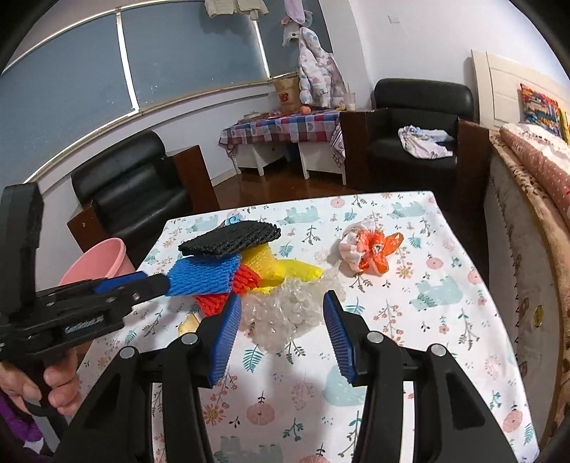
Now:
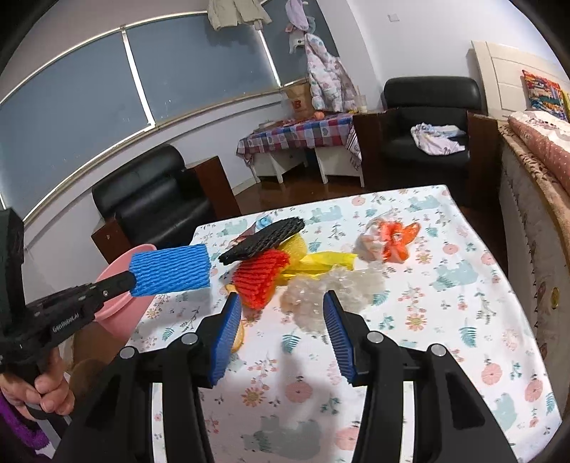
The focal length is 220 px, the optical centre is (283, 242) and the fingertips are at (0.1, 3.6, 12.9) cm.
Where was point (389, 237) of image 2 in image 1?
[368, 248]
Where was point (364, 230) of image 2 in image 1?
[341, 236]
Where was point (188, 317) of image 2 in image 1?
[150, 321]
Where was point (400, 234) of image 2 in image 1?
[381, 245]
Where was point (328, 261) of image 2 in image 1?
[297, 270]
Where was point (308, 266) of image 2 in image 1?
[275, 275]
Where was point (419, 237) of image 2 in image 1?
[401, 248]
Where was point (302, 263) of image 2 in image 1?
[269, 271]
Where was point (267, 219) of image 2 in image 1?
[236, 218]
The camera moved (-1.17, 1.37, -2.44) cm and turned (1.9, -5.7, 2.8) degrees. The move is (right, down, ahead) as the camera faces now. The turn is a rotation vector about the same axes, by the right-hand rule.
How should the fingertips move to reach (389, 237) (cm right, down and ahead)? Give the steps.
Same point in image 1: (368, 248)
Lens distortion: small
With the camera's turn undone = (368, 248) rotated by (-1.9, 5.7, -2.8) degrees = (395, 251)
Disparity in y = 251 - 237 = 14 px
Pixels from centre = 251 - 242 = 9 px
Depth = (focal length · move down - pixels from centre · move ahead) / disparity = (220 · 1.37 - 9 · (-2.44)) / 14 = (301.4 - (-21.96)) / 14 = 323.36 / 14 = 23.1 cm
Right of the camera ≈ 12.2 cm
Down from the camera ≈ -0.5 cm
Offset = (right, down, depth) - fingertips = (12.2, -0.5, 23.1) - (0.1, 3.6, 12.9) = (12.1, -4.1, 10.2) cm
Between the fingers? no
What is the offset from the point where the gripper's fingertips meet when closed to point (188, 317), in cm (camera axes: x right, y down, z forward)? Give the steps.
Same point in image 1: (150, 321)
Lens distortion: too large to triangulate
Depth ≈ 26.9 cm
Right of the camera ≈ -13.1 cm
Down from the camera ≈ 10.4 cm
Offset = (right, down, depth) - fingertips = (-13.1, 10.4, 26.9) - (0.1, 3.6, 12.9) = (-13.2, 6.8, 14.0) cm
Between the fingers? no
